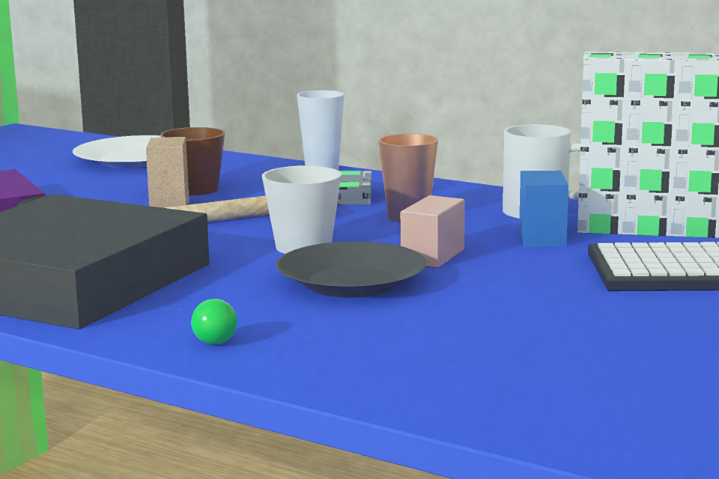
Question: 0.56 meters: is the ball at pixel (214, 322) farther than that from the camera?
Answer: yep

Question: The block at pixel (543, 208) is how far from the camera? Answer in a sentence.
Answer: That's 1.49 meters.

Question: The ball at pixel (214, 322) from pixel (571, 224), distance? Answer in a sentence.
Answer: It's about 0.57 meters.

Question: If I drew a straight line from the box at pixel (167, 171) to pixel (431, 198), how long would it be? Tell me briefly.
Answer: About 0.37 meters, straight-line.

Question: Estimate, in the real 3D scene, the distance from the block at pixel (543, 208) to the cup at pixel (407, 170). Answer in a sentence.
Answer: That's roughly 0.18 meters.

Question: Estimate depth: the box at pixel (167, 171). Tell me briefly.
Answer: Around 1.65 meters.

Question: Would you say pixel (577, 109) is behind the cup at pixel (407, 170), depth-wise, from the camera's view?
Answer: yep

